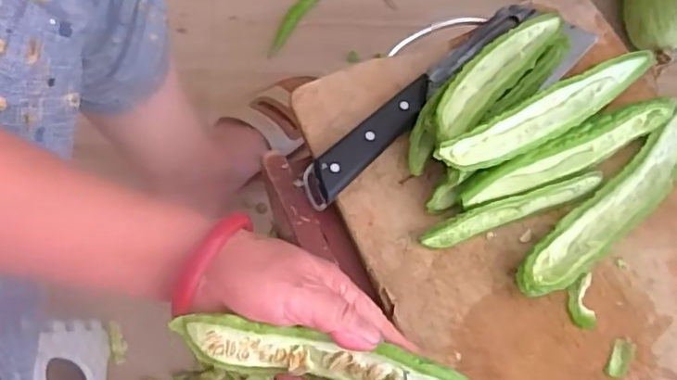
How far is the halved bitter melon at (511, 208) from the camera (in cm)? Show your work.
Edges: (421, 243), (602, 174)
Physical span: about 15.2 cm
Span in the image = sqrt((602 - 421)^2 + (243 - 174)^2) = 194 px
Focal length: about 590 px
Depth = focal length * physical span / span in the image = 590 * 15.2 / 194 = 46.2 cm
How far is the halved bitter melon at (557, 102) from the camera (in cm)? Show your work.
Edges: (447, 164), (654, 60)
Physical span: about 17.2 cm
Span in the image = sqrt((654 - 447)^2 + (164 - 60)^2) = 232 px
Depth = focal length * physical span / span in the image = 590 * 17.2 / 232 = 43.7 cm
